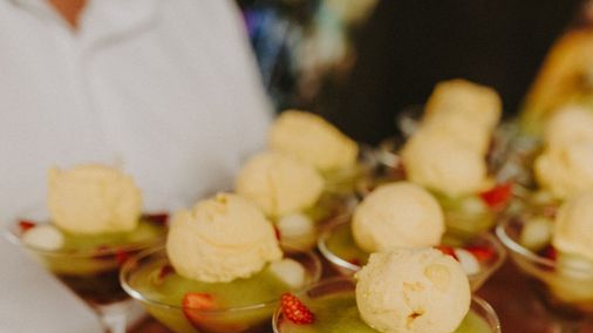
Q1. Compute the depth of the fruit garnish seen at (206, 315) in camera coordinates. In centimeters, please.
A1. 52.9 cm

Q2. what is distance between the spot at (155, 1) and the ice cream scoop seen at (220, 239)
In centimeters, please.
A2. 30.6 cm

Q3. What depth does the camera see the ice cream scoop seen at (220, 239) at in centimeters?
A3. 53.4 cm

Q4. How far from the camera would you say the spot at (12, 296) is in centimeters?
A4. 67.6 cm

Q5. Is the spot at (4, 43) less than 200 cm out from the lens?
A5. yes

Q6. I need to know if the spot at (155, 1) is closer than 100 cm to the camera.
A6. yes

Q7. What is the distance between the camera and the spot at (335, 157) in centimeters?
A7. 73.6 cm

